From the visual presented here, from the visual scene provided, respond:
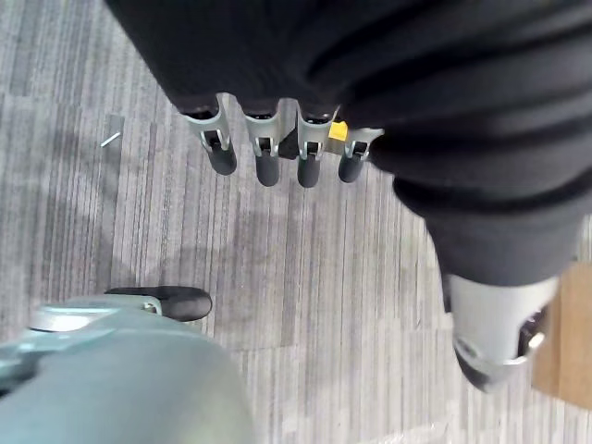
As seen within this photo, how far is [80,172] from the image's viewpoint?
20.49 inches

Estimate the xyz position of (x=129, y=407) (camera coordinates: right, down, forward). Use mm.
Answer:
(-82, 80, 139)

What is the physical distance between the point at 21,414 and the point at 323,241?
606mm

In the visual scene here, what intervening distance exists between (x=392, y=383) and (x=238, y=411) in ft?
2.261

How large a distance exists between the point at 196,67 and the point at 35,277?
60.0cm

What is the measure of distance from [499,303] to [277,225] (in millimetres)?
592

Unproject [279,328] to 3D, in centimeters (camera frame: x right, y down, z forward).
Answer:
(-5.2, 20.1, 65.0)

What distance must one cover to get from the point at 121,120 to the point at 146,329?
50.2 centimetres

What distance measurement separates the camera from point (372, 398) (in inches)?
29.02

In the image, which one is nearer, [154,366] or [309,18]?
[309,18]

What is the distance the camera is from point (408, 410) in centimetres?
77.9

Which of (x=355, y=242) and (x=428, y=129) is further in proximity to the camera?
(x=355, y=242)

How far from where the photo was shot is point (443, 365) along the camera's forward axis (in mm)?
831

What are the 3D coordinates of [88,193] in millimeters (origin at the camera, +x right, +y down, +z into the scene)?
(-385, -82, 524)

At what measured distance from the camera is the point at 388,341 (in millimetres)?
761

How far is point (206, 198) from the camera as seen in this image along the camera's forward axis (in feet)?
1.967

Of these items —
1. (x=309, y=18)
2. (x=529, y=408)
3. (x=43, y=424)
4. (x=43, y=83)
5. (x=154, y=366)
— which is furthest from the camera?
(x=529, y=408)

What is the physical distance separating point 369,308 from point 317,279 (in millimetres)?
165

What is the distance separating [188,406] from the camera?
15.4cm

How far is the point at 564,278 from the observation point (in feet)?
3.429

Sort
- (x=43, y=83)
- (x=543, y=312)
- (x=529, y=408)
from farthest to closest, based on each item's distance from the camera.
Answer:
(x=529, y=408), (x=43, y=83), (x=543, y=312)

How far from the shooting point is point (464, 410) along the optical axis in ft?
2.817
